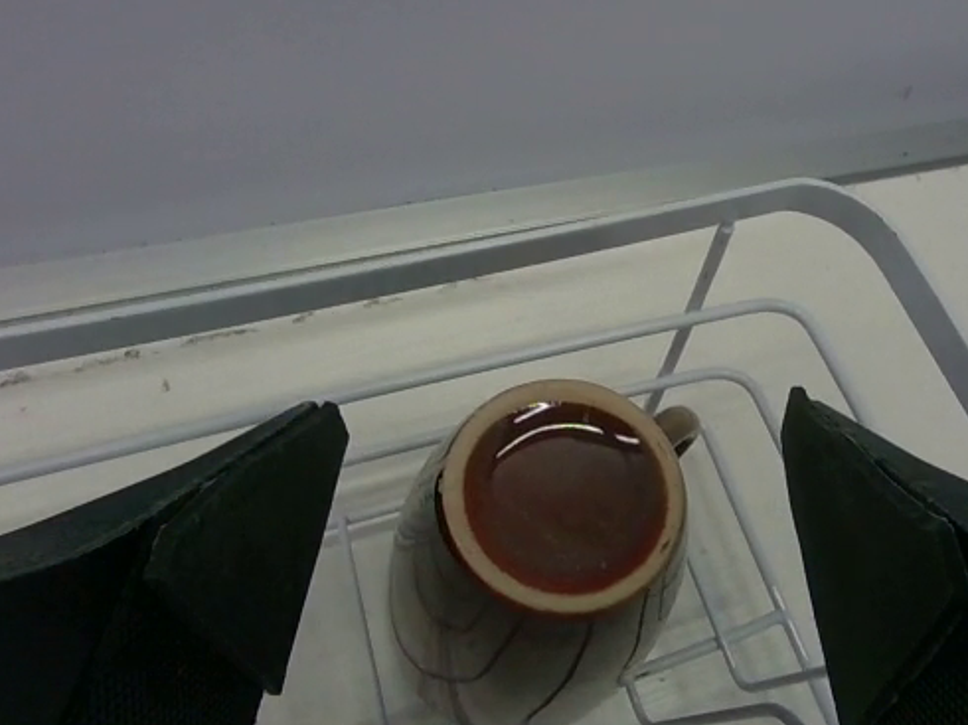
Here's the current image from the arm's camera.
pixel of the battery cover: Not in frame.
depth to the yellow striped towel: Not visible.
